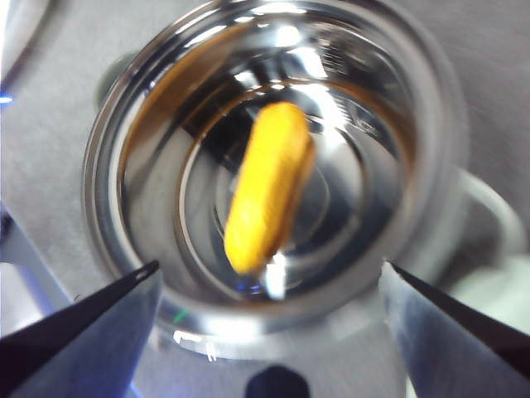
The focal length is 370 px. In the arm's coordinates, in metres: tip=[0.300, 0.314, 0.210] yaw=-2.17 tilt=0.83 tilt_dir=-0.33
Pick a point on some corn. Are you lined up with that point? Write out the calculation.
Corn: at (278, 157)
Going straight down, the gripper lands at: (304, 298)
Error right in the picture ≈ -0.024 m
Error up in the picture ≈ 0.108 m
Picture right, in the arm's axes = (cos(yaw), sin(yaw)) = (cos(-2.17), sin(-2.17)) = (-0.564, -0.826)
Picture up, in the arm's axes = (-sin(yaw), cos(yaw)) = (0.826, -0.564)
Move = error right × picture right + error up × picture up = -0.024 × (-0.564, -0.826) + 0.108 × (0.826, -0.564) = (0.103, -0.041) m
Goal = tip + move = (0.300, 0.314) + (0.103, -0.041) = (0.403, 0.273) m
Length of the move = √(0.103² + (-0.041)²) = 0.111 m
Lined up (within 0.02 m)? 0.111 ≥ 0.02, so no
